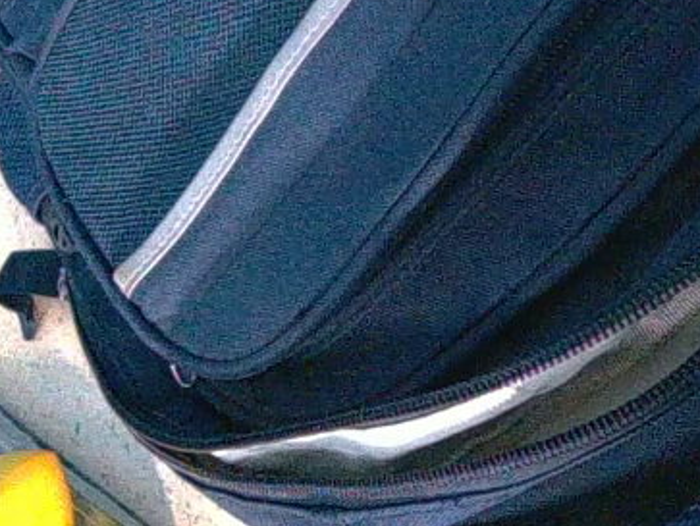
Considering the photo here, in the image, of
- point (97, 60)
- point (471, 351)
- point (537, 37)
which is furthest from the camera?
point (97, 60)

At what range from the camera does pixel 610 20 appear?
154mm

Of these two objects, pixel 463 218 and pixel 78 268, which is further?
pixel 78 268

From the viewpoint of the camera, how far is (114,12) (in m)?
0.25

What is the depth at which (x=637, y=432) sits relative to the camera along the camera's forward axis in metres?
0.15

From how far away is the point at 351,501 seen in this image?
17.7cm

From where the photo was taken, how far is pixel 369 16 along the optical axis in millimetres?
182

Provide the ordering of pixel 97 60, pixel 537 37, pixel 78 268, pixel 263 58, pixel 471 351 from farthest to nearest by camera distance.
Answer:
pixel 78 268 > pixel 97 60 > pixel 263 58 > pixel 471 351 > pixel 537 37

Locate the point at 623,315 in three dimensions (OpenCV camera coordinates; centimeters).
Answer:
(5.2, 1.0, 14.0)

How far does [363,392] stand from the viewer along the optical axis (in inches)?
7.67

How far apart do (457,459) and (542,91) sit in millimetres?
83

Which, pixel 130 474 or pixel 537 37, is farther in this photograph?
pixel 130 474

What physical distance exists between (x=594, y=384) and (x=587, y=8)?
0.258ft

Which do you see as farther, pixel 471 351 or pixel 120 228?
pixel 120 228

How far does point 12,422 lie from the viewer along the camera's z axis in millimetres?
384

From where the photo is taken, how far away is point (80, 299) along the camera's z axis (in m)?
0.30

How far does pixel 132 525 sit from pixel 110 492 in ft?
0.09

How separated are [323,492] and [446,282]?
0.06 meters

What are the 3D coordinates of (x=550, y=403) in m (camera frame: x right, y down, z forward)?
(0.042, 0.029, 0.156)

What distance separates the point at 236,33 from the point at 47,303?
223 millimetres

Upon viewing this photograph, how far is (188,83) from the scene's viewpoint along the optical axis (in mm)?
234

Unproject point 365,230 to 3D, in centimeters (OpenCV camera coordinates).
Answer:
(0.4, -0.8, 18.9)

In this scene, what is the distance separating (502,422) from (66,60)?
19.7 centimetres
